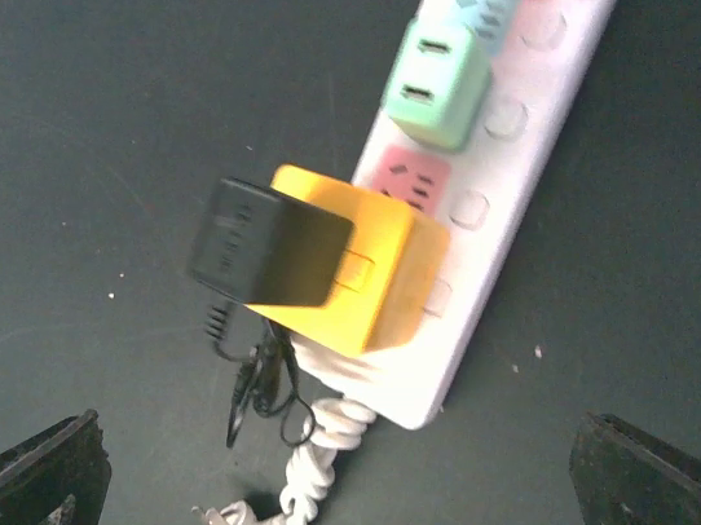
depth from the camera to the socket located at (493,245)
roughly 22.3 cm
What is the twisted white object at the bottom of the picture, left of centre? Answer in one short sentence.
It is a bundled white cord.
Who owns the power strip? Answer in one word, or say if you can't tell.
Unknown
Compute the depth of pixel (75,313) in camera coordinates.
roughly 37.2 cm
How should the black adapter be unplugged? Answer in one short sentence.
Grip its body and pull it straight out, without tugging on the cable.
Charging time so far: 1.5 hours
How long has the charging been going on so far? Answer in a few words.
1.5 hours
